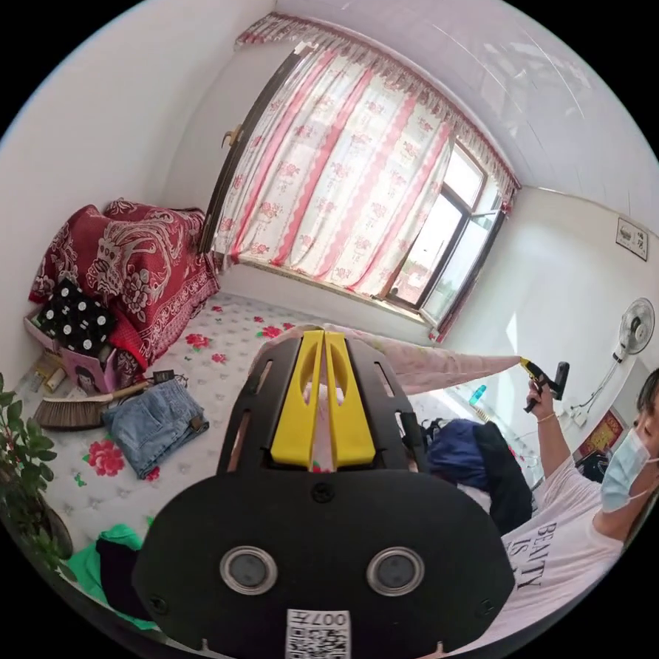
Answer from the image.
> Which is at a greater distance from the camera, the spot at 278,296 or the spot at 159,213?
a) the spot at 278,296 b) the spot at 159,213
a
> Which is at a greater distance from the camera, the spot at 171,433 or the spot at 462,284?
a) the spot at 462,284 b) the spot at 171,433
a
> Which is at a greater distance from the camera, the spot at 484,321 or the spot at 446,341?
a) the spot at 446,341 b) the spot at 484,321
a
> Camera-to-spot at 460,300 range?
a) 199 centimetres b) 355 centimetres
a
> If you stretched a string from the spot at 462,284 straight to the spot at 159,213, how long would it be?
a) 535 centimetres b) 255 centimetres
b
